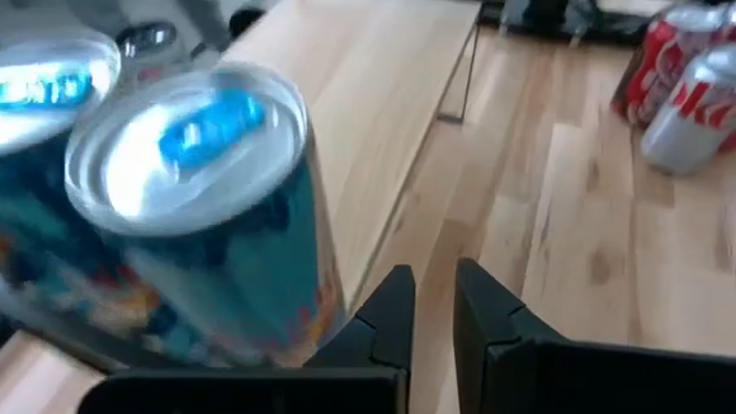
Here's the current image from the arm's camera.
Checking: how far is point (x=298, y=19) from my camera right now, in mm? 387
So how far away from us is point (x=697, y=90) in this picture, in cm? 37.8
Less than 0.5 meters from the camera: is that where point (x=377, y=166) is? yes
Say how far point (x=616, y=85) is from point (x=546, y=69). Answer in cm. 9.3
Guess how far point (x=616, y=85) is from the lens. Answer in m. 0.544
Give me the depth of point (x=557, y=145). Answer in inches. 18.8
